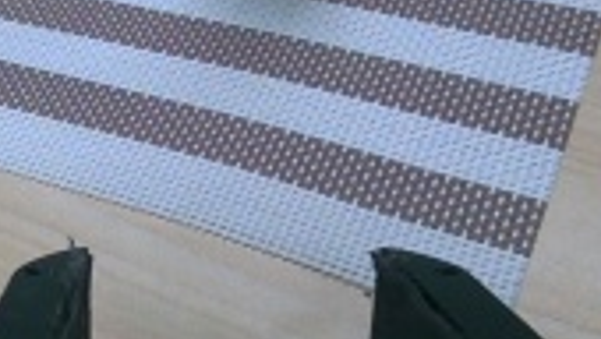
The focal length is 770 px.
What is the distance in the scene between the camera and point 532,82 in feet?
0.513

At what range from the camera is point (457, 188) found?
0.144 m

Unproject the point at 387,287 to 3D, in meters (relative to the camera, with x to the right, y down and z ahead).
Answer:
(0.010, 0.014, 0.094)

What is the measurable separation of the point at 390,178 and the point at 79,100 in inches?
2.60

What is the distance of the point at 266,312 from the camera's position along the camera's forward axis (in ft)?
0.430

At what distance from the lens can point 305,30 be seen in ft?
0.547

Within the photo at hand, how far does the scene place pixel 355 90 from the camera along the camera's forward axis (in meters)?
0.157

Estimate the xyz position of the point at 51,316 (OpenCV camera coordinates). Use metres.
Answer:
(-0.027, 0.016, 0.078)

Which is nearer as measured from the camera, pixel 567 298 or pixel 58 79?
pixel 567 298

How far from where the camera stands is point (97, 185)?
14.7 centimetres

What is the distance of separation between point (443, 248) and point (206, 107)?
54 mm

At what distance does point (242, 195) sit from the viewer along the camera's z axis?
14.4 centimetres

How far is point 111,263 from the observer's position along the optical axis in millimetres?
137

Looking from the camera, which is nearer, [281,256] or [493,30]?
[281,256]

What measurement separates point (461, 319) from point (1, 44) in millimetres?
130

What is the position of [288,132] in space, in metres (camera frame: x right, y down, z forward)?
(-0.003, -0.007, 0.152)

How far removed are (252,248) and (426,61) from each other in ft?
0.173

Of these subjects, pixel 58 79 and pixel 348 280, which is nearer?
pixel 348 280

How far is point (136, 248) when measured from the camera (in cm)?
13.9

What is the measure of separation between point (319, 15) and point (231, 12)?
1.9cm
